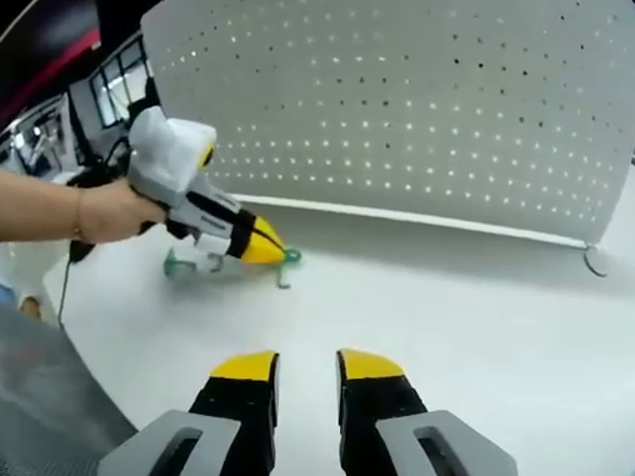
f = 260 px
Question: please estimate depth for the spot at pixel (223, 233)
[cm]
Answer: 24 cm.

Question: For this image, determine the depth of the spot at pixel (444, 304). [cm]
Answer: It's 23 cm away.

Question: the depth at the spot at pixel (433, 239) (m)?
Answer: That's 0.30 m.

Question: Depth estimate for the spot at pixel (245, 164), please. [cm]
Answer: About 38 cm.

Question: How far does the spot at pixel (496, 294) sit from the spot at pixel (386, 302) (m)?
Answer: It comes to 0.12 m.

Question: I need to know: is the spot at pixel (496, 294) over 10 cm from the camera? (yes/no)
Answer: yes

